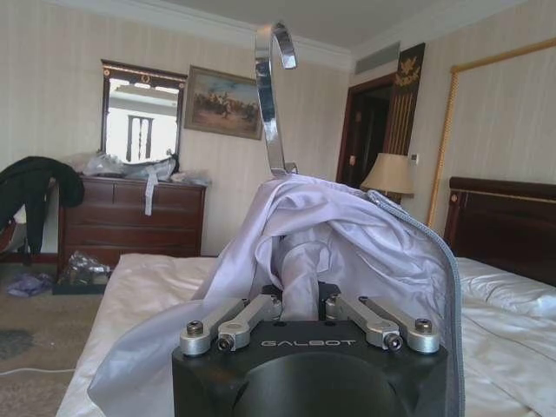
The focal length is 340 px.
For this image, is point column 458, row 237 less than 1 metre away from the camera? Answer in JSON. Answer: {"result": false}
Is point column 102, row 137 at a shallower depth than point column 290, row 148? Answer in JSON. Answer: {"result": true}
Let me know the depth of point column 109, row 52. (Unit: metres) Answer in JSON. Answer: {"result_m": 3.14}
